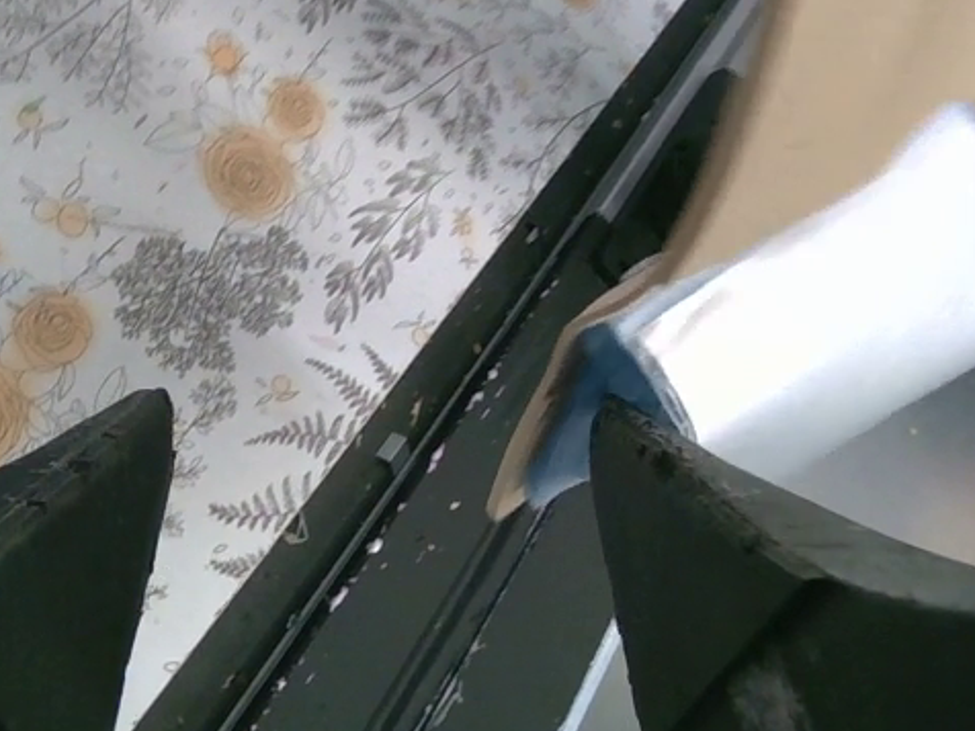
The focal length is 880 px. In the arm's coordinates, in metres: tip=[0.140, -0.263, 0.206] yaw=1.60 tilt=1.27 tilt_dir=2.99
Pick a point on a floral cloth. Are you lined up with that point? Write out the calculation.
Floral cloth: pixel (66, 97)
Spot straight below the gripper: (94, 513)
Error right in the image: about -0.029 m
Error up in the image: about 0.156 m
Image right, in the arm's axes = (cos(yaw), sin(yaw)) = (cos(1.60), sin(1.60)) = (-0.029, 1.000)
Image up, in the arm's axes = (-sin(yaw), cos(yaw)) = (-1.000, -0.029)
Move = error right * image right + error up * image up = -0.029 * (-0.029, 1.000) + 0.156 * (-1.000, -0.029) = (-0.155, -0.034) m
Target = tip + move = (0.140, -0.263) + (-0.155, -0.034) = (-0.015, -0.297) m
Distance to move = sqrt((-0.155)^2 + (-0.034)^2) = 0.159 m
Lined up (within 0.02 m)? 0.159 >= 0.02, so no
